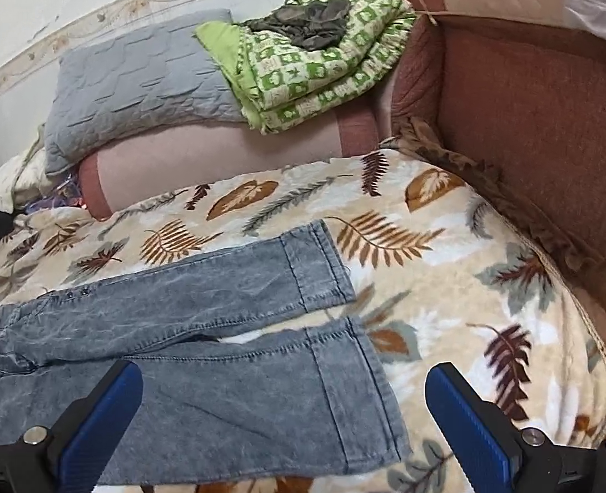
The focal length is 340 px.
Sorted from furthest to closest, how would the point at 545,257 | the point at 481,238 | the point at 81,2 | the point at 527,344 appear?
the point at 81,2 → the point at 481,238 → the point at 545,257 → the point at 527,344

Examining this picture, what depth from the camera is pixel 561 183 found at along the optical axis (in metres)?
0.41

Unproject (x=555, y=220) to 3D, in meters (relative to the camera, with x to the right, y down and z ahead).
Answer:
(0.404, -0.047, 0.436)

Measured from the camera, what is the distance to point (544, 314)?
32.4 centimetres

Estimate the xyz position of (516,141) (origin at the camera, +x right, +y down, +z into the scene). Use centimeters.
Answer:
(38.8, -19.3, 50.9)

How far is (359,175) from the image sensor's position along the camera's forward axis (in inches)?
27.55

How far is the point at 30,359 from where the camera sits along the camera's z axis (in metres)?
0.36

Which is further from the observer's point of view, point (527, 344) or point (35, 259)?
point (35, 259)

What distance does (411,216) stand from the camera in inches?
21.61

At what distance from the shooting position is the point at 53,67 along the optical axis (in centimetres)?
79.9

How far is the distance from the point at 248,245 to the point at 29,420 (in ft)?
1.37

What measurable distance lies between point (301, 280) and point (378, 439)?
0.801ft

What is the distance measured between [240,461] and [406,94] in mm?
813

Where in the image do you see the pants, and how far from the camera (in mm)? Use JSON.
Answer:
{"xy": [187, 338], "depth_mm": 393}

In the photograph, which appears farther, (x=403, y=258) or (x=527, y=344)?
(x=403, y=258)

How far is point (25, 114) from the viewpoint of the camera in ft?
2.81

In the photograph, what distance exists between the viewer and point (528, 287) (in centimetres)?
36.1

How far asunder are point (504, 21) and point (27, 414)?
2.913ft
